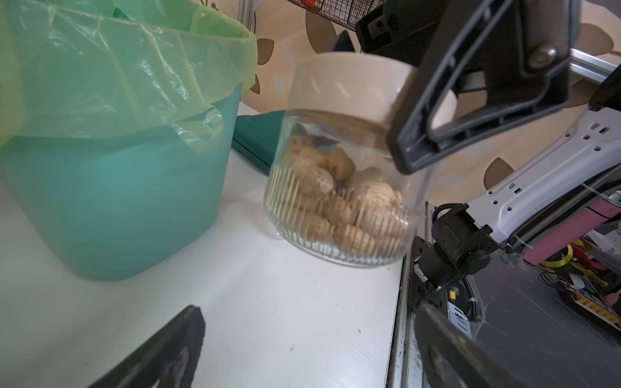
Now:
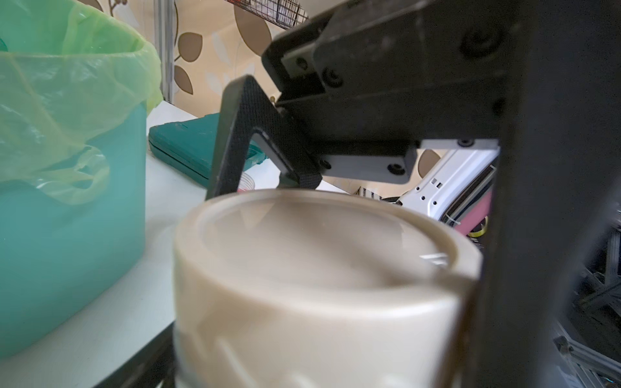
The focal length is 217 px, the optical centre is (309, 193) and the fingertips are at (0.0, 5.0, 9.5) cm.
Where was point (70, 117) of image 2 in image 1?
[202, 83]
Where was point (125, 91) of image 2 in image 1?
[235, 70]
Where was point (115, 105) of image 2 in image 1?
[227, 80]
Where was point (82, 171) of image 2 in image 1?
[207, 125]
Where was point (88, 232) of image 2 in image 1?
[188, 189]
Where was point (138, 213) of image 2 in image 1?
[219, 184]
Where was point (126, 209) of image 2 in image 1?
[213, 177]
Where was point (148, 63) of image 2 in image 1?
[251, 48]
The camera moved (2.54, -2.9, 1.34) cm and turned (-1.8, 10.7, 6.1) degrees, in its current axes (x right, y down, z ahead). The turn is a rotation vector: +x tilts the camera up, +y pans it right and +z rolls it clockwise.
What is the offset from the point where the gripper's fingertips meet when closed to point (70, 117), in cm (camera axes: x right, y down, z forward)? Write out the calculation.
Same point in image 1: (202, 83)
Lens distortion: small
Without the rotation = (202, 83) rotated by (1.8, -10.7, -6.1) degrees = (129, 75)
Disparity in x = 129 - 70 = 59 px
Pixels from centre = 129 - 309 = -180 px
Depth = (focal length * move right - pixels from centre * move ahead) / disparity = (217 * 2.54 - (-180) * 1.34) / 59 = (551.18 - (-241.2)) / 59 = 792.38 / 59 = 13.4 cm
Right of the camera ≈ -14.9 cm
Down from the camera ≈ -4.4 cm
Offset = (right, down, depth) - fingertips = (-14.9, -4.4, 13.4) - (0.0, 5.0, 9.5) = (-14.9, -9.4, 3.9) cm
Is that point where the fingertips would close? no
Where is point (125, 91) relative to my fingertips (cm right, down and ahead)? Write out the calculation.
Same point in image 1: (235, 70)
Lens distortion: small
Without the rotation = (235, 70) rotated by (1.8, -10.7, -6.1) degrees = (169, 60)
Disparity in x = 169 - 125 = 44 px
Pixels from centre = 169 - 309 = -140 px
Depth = (focal length * move right - pixels from centre * move ahead) / disparity = (217 * 2.54 - (-140) * 1.34) / 44 = (551.18 - (-187.6)) / 44 = 738.78 / 44 = 16.8 cm
Right of the camera ≈ -14.3 cm
Down from the camera ≈ -7.4 cm
Offset = (right, down, depth) - fingertips = (-14.3, -7.4, 16.8) - (0.0, 5.0, 9.5) = (-14.3, -12.4, 7.3) cm
Is that point where the fingertips would close? no
